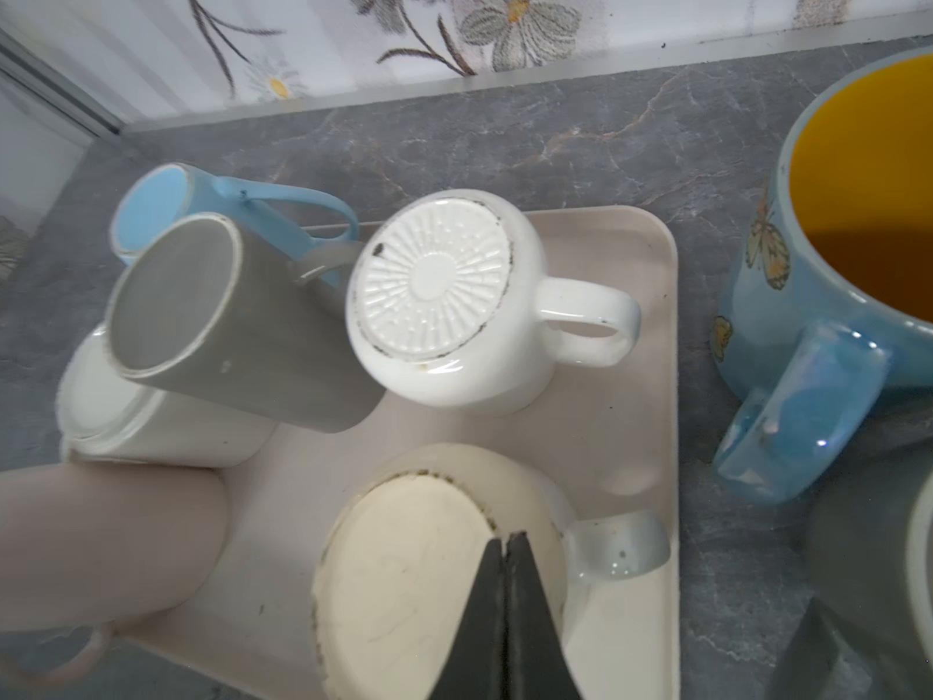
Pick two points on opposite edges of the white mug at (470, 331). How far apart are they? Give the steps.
Real size: about 7.8 cm
Edges: (417, 401), (540, 242)
Size in the image = sqrt((540 - 417)^2 + (401 - 242)^2) = 201 px
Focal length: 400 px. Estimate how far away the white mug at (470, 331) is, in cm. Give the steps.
Distance = focal length * real size / size in the image = 400 * 7.8 / 201 = 15.5 cm
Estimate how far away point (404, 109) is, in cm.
35.2
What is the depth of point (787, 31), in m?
0.286
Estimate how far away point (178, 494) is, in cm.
23.6
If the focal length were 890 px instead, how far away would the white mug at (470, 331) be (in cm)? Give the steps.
Distance = focal length * real size / size in the image = 890 * 7.8 / 201 = 34.5 cm
